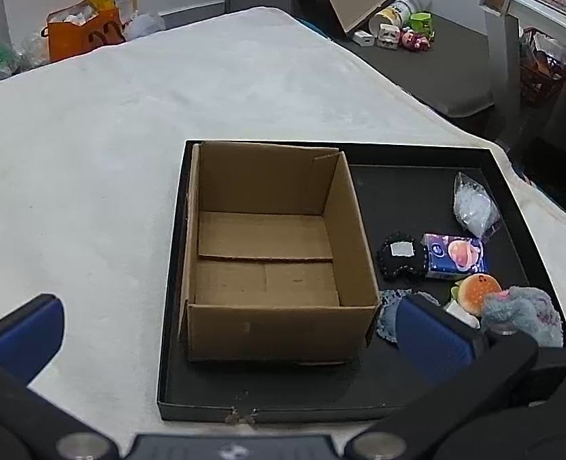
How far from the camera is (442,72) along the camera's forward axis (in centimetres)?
94.3

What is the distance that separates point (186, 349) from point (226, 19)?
0.723 meters

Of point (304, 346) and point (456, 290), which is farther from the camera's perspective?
point (456, 290)

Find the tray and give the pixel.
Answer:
(171, 269)

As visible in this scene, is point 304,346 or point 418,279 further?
point 418,279

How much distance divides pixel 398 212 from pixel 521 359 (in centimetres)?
53.3

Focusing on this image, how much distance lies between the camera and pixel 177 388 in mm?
425

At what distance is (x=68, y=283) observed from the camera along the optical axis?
0.494 m

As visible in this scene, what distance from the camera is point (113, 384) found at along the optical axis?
425 mm

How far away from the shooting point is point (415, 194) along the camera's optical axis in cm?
63.0

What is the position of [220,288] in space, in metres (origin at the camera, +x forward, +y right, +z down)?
(0.497, -0.062, 0.058)

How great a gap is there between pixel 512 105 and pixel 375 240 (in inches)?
19.87

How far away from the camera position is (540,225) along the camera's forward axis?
1.997 feet

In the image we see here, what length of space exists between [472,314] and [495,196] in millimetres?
216

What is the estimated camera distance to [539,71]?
83.3cm

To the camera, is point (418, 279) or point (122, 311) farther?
point (418, 279)

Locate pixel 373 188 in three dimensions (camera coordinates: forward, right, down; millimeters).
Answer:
(630, 115, -51)

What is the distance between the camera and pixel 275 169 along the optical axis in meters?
0.530
